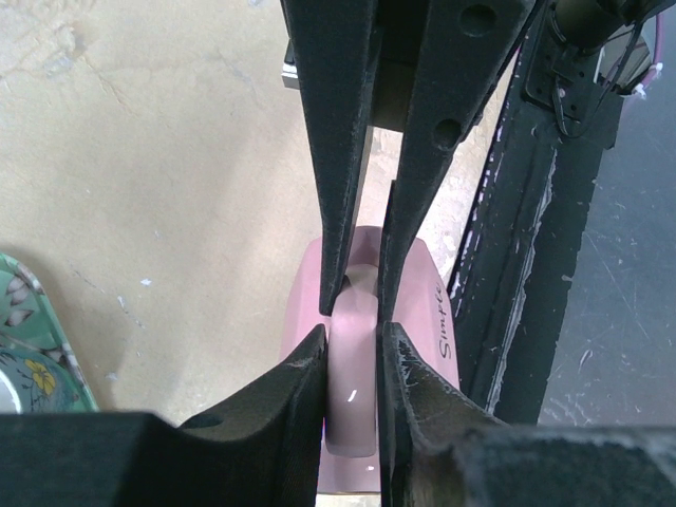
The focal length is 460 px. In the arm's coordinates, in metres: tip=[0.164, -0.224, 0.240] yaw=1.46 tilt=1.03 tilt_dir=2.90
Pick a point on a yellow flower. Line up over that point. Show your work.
Yellow flower: pixel (43, 379)
Where the gripper would land: (361, 334)
Gap right in the picture: about -0.153 m
Gap up in the picture: about -0.025 m
Picture right, in the arm's axes = (cos(yaw), sin(yaw)) = (cos(1.46), sin(1.46)) = (0.111, 0.994)
Picture up, in the arm's axes = (-sin(yaw), cos(yaw)) = (-0.994, 0.111)
Move = gap right * picture right + gap up * picture up = -0.153 * (0.111, 0.994) + (-0.025) * (-0.994, 0.111) = (0.008, -0.155) m
New position = tip + move = (0.164, -0.224) + (0.008, -0.155) = (0.172, -0.379) m
Distance to move = sqrt(0.008^2 + (-0.155)^2) = 0.155 m
Already lined up (within 0.02 m)? 0.155 >= 0.02, so no
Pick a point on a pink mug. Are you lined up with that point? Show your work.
Pink mug: pixel (349, 464)
Where the gripper would land: (361, 334)
Gap right in the picture: about -0.003 m
Gap up in the picture: about -0.040 m
Picture right, in the arm's axes = (cos(yaw), sin(yaw)) = (cos(1.46), sin(1.46)) = (0.111, 0.994)
Picture up, in the arm's axes = (-sin(yaw), cos(yaw)) = (-0.994, 0.111)
Move = gap right * picture right + gap up * picture up = -0.003 * (0.111, 0.994) + (-0.040) * (-0.994, 0.111) = (0.039, -0.007) m
New position = tip + move = (0.164, -0.224) + (0.039, -0.007) = (0.203, -0.231) m
Distance to move = sqrt(0.039^2 + (-0.007)^2) = 0.040 m
Lined up (within 0.02 m)? 0.040 >= 0.02, so no
